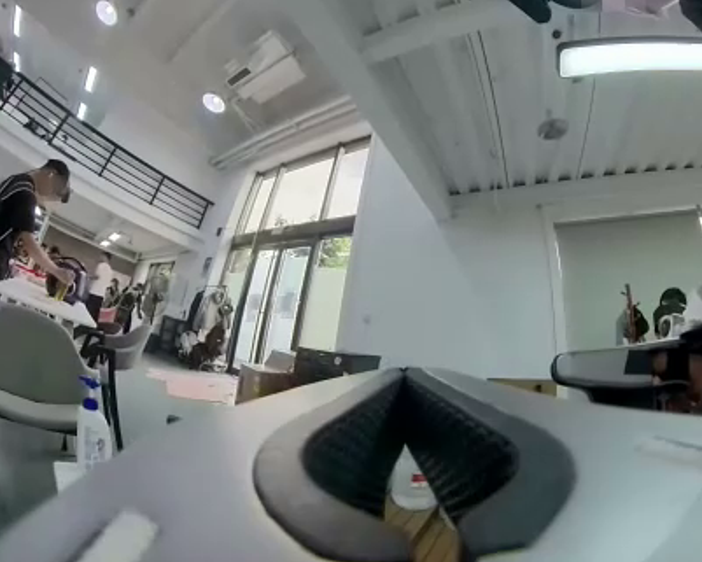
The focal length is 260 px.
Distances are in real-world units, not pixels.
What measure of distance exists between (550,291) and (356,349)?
219.2 cm

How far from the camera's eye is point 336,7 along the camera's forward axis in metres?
0.969

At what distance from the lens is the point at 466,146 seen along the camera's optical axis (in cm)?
197.7

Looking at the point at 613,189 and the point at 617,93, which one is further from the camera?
the point at 613,189

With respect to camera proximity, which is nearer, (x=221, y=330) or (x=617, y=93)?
(x=617, y=93)

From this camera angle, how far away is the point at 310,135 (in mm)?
4854

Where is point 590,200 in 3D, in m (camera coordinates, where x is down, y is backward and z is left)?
(-0.777, -1.930, -2.443)

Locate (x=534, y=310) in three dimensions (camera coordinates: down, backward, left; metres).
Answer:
(0.332, -2.108, -1.695)

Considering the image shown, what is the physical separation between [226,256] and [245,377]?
3.399 metres

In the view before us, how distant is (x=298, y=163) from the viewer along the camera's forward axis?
548.5 centimetres

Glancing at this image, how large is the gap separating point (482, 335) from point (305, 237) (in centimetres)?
325.3

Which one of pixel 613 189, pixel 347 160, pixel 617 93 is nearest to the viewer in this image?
pixel 617 93

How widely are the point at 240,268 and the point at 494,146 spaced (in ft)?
16.739

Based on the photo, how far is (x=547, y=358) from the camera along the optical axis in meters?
1.964

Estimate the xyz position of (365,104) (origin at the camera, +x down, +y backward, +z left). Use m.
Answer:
(-1.137, -1.487, -0.049)

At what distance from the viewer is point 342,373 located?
2.090 m

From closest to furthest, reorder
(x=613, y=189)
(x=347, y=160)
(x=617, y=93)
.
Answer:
1. (x=617, y=93)
2. (x=613, y=189)
3. (x=347, y=160)

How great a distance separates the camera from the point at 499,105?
4.826 ft

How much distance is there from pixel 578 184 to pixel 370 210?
260.3cm

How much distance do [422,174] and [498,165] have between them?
2.655 feet

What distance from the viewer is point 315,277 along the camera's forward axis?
4.253 meters

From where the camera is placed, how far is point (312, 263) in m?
4.313

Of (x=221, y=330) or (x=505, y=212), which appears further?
(x=221, y=330)
